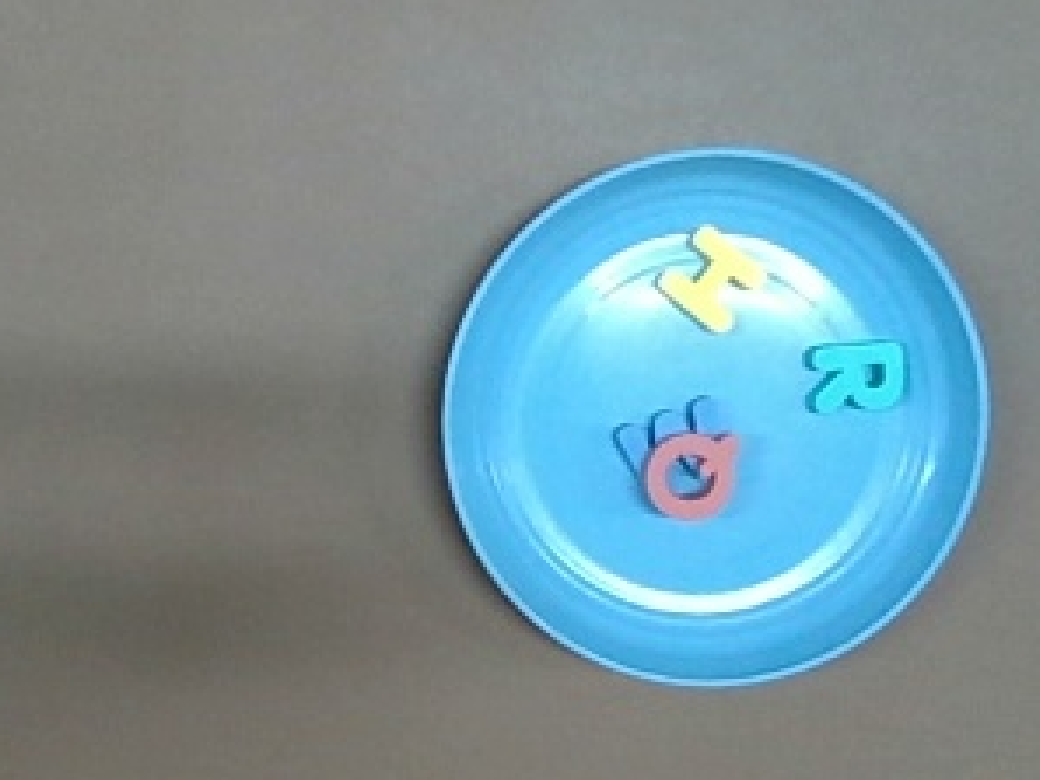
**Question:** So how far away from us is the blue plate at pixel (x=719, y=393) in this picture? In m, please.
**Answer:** 0.511

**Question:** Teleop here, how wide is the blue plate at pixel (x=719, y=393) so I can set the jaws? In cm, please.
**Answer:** 19.7

